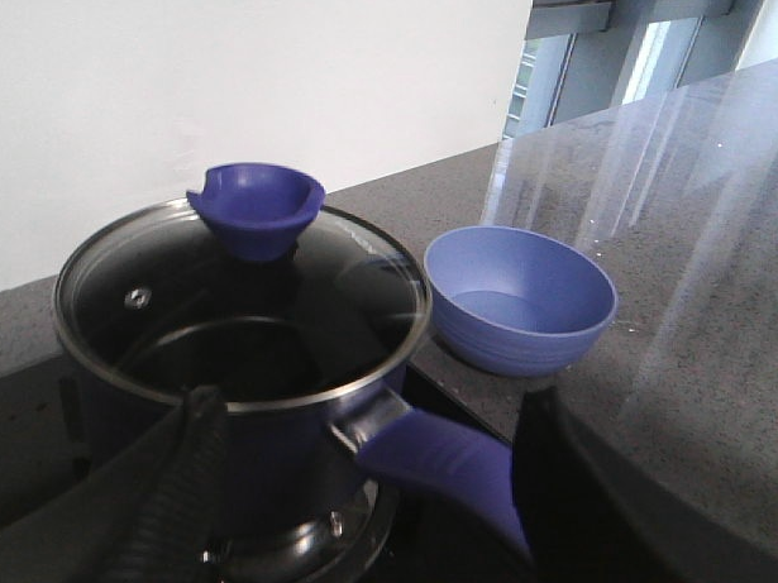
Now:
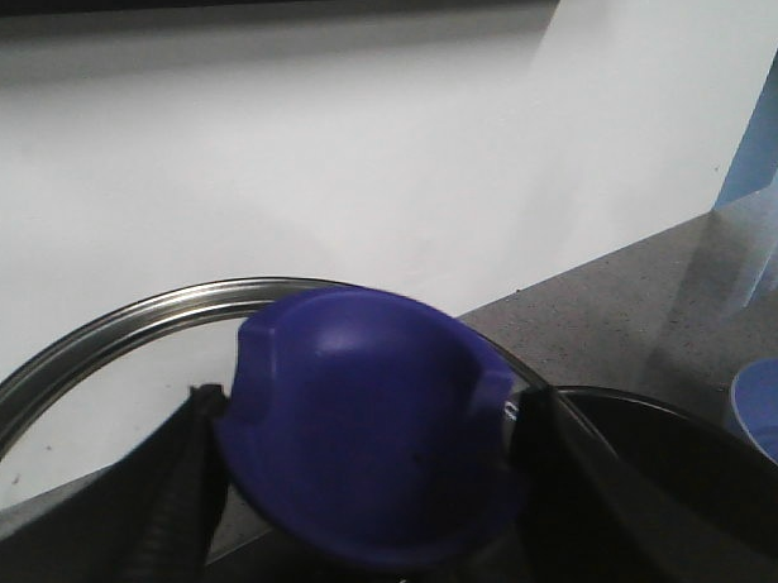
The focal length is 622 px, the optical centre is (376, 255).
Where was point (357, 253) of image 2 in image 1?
[105, 138]
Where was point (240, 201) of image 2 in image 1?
out of view
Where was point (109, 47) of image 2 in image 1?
out of view
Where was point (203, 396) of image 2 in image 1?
on the gripper
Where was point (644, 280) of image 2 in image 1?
[420, 190]
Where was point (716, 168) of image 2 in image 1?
[494, 98]
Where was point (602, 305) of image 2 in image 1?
[377, 208]
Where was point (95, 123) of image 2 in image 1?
out of view
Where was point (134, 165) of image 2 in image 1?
out of view
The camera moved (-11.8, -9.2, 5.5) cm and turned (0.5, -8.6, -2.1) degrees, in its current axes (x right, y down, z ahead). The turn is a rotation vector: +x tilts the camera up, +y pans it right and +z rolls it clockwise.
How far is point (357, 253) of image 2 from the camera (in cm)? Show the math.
Match in image 1: (105, 138)
Lens distortion: small
Corrected for the turn = (105, 138) rotated by (-0.5, 8.6, 2.1) degrees = (214, 142)
Shift in x = 214 − 357 = -143 px
Pixels from centre = 214 − 376 = -162 px
Depth = (focal length × move right − pixels from centre × move ahead) ÷ shift = (622 × (-11.8) − (-162) × 5.5) ÷ (-143) = (-7339.6 − (-891)) ÷ (-143) = -6448.6 ÷ (-143) = 45.1 cm
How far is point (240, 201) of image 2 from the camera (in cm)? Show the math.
Match in image 1: out of view, so can't triangulate
Depth by eye ≈ 37.8 cm
